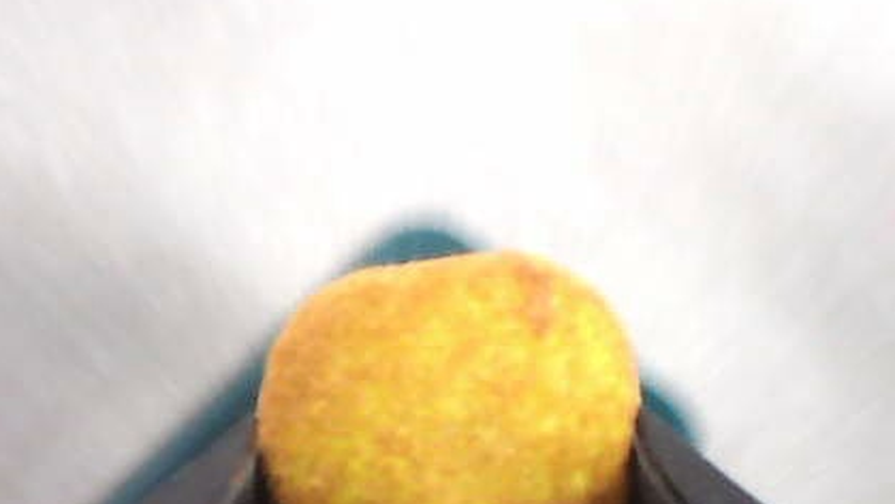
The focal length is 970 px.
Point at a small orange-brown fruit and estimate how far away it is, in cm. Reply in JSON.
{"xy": [449, 400], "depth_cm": 10.4}
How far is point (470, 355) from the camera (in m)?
0.11
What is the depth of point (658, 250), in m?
0.45
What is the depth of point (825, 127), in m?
0.50
